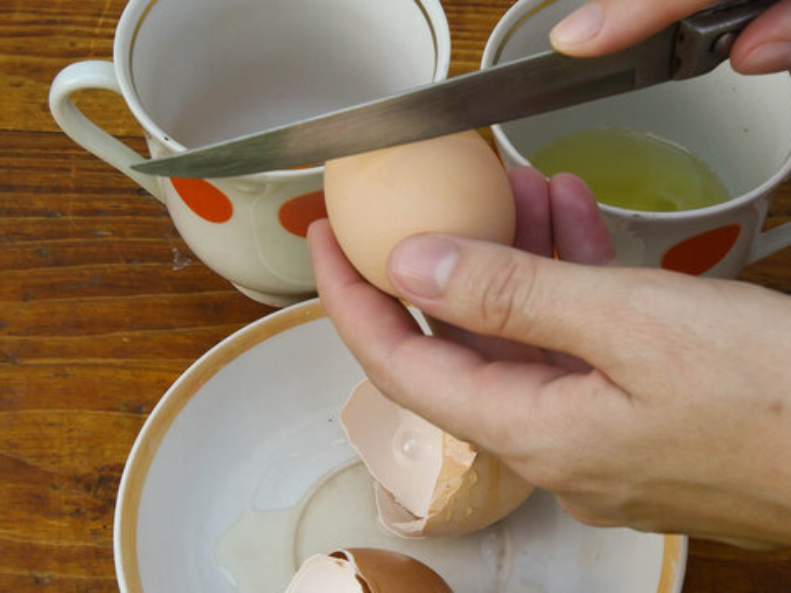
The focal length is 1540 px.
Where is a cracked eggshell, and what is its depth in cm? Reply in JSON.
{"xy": [427, 470], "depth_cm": 41.7}
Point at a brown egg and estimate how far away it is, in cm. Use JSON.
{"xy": [416, 198], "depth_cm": 35.2}
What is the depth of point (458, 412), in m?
0.337
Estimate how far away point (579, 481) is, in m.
0.338
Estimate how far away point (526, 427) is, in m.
0.331
